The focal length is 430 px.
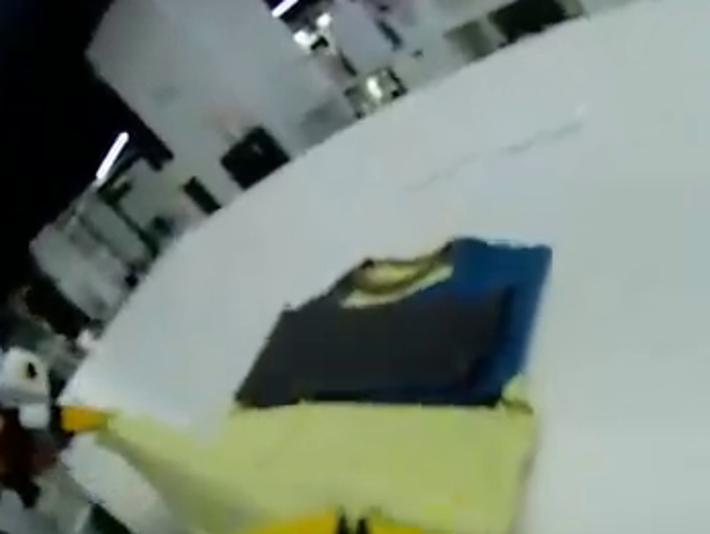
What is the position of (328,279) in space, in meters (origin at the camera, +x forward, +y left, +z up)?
(0.583, 0.036, -0.017)

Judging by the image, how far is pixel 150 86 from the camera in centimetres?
287.6

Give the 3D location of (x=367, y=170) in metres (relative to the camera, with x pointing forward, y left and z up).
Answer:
(0.852, -0.025, 0.194)

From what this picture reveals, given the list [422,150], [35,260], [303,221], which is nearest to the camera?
[422,150]

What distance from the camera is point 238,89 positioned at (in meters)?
2.702

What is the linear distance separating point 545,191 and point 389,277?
19.4 cm

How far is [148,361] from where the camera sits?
0.865 metres

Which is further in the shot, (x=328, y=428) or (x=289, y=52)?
(x=289, y=52)

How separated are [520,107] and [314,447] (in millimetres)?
590

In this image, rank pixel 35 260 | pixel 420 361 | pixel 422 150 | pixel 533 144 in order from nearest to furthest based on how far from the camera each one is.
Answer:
pixel 420 361
pixel 533 144
pixel 422 150
pixel 35 260

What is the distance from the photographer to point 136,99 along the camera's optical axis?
2990mm

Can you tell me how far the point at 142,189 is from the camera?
215.47 inches

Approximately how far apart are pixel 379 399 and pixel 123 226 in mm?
6528

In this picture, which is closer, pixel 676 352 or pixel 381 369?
pixel 676 352

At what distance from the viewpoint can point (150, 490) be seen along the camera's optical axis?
45.1 cm

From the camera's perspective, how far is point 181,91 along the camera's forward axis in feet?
9.283

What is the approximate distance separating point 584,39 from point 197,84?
273.3 centimetres

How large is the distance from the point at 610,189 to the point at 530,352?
0.194 metres

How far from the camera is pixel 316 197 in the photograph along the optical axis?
0.939 metres

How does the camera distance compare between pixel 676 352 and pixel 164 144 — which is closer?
pixel 676 352

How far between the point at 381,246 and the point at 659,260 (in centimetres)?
35.4

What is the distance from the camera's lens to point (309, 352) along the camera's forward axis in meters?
0.448

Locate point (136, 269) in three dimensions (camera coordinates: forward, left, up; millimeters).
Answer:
(5803, 3246, 30)
